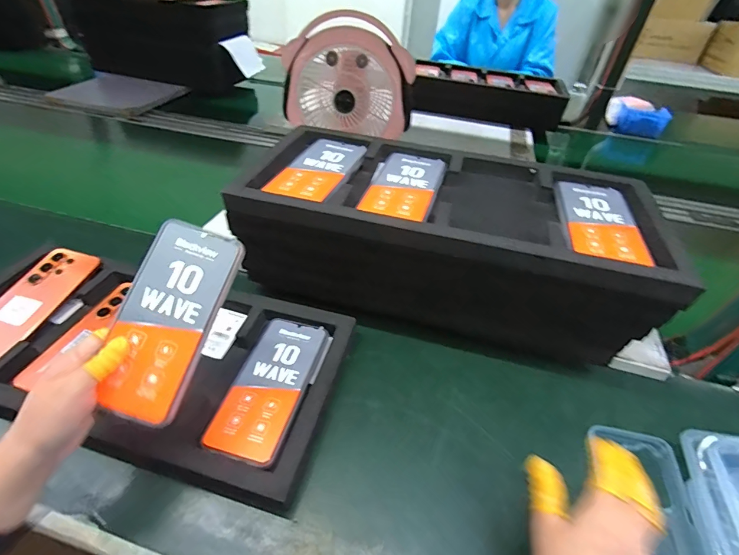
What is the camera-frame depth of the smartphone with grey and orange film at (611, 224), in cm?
43.9
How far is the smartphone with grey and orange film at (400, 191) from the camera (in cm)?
47.5
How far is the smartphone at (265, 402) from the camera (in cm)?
43.1
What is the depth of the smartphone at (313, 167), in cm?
49.5
